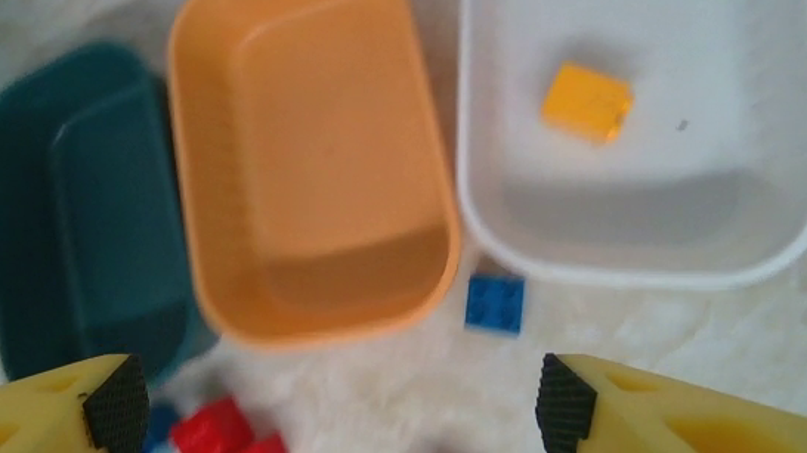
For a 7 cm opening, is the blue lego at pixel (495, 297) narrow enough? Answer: Yes
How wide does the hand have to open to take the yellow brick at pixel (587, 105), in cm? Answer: 4.2
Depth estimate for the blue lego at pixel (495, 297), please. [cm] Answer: 33.6
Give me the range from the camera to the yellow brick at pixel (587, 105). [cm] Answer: 32.1
